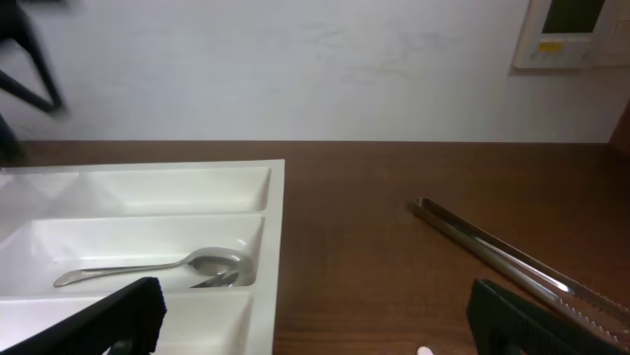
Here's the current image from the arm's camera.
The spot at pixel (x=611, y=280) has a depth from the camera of 32.1 cm.
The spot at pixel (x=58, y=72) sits 57.6 cm from the camera.
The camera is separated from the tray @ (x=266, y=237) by 30.1 cm.
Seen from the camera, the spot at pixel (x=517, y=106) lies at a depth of 59.2 cm.
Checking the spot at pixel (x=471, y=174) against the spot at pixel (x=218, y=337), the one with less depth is the spot at pixel (x=218, y=337).
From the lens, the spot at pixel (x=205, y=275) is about 32.0 cm away.
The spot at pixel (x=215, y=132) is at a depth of 62.9 cm.
